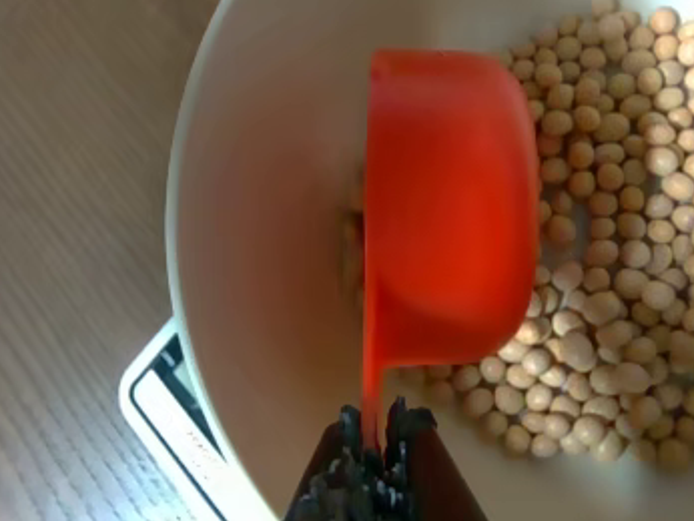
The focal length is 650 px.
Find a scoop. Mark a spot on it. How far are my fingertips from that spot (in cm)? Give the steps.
Where the fingertips would meet: at (359, 479), depth ≈ 9.5 cm
Scoop: at (450, 167), depth ≈ 9.6 cm
Ahead = object depth − fingertip depth = 9.6 − 9.5 = 0.1 cm
Right of the fingertips ≈ 1.3 cm
Down from the fingertips ≈ -4.6 cm
Distance = √(ahead² + right² + down²) = √(0.1² + 1.3² + (-4.6)²) = 4.8 cm
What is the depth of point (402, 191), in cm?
9.5
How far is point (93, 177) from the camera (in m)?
0.251
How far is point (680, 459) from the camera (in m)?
0.146
